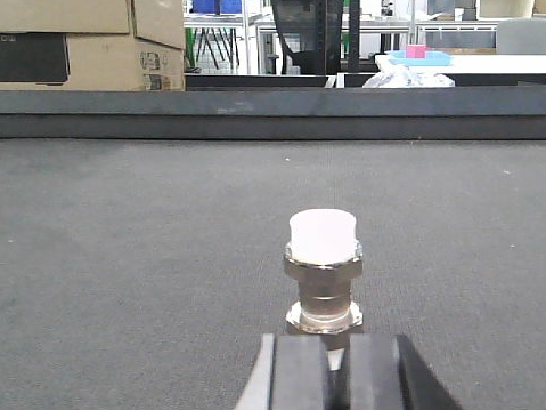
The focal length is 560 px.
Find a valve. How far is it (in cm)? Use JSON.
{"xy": [323, 275], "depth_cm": 31.3}
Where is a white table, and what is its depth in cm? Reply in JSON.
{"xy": [518, 62], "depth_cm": 224.6}
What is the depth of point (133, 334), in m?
0.39
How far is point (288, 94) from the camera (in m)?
0.93
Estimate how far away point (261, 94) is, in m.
0.93
